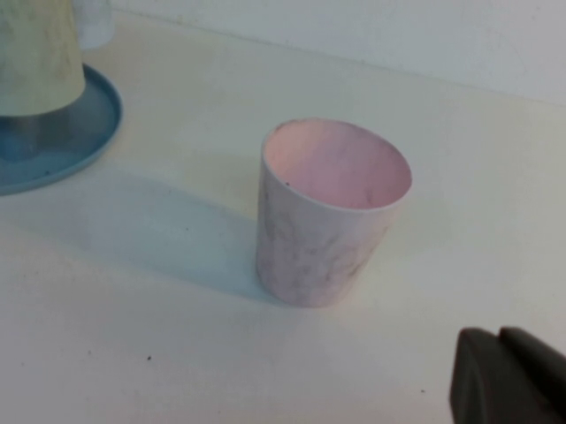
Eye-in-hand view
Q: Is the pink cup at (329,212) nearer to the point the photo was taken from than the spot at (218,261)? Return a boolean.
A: True
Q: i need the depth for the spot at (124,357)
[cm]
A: 24.8 centimeters
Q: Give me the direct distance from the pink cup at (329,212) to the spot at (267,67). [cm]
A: 25.2 centimeters
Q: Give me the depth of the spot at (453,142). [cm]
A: 40.9 centimeters
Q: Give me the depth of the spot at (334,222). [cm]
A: 22.4 centimeters
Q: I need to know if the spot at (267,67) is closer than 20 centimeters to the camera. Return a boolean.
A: False
